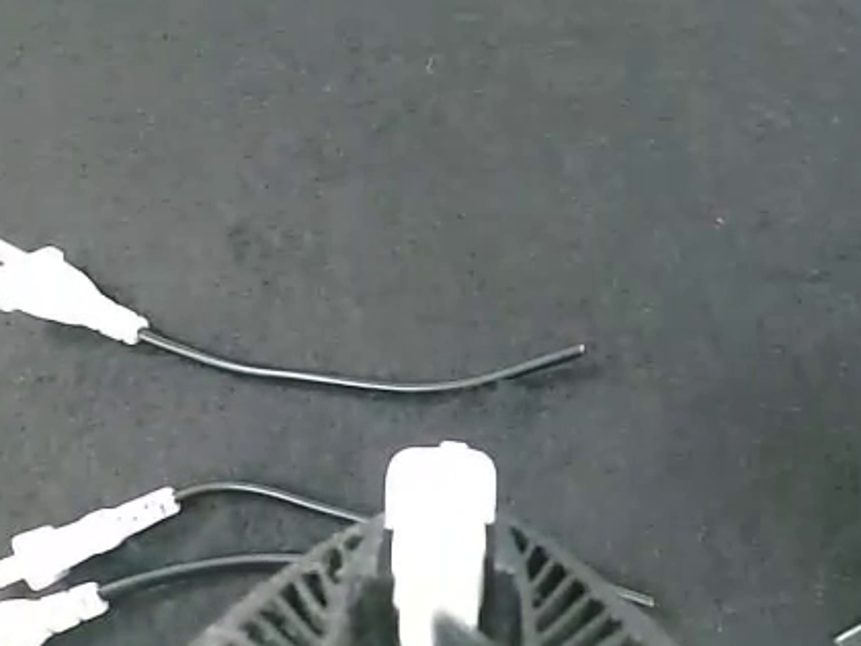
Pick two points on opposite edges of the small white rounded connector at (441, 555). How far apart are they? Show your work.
Real size ~ 1.3 cm
Endpoints: (390, 555), (486, 555)
Apparent size = 486 - 390 = 96 px
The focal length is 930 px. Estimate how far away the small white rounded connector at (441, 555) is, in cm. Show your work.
Depth = focal length * real size / apparent size = 930 * 1.3 / 96 = 12.6 cm
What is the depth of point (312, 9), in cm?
29.2
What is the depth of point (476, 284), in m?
0.26
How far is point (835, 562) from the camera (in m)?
0.22
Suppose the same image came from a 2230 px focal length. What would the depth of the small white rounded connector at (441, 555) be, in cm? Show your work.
Depth = focal length * real size / apparent size = 2230 * 1.3 / 96 = 30.2 cm
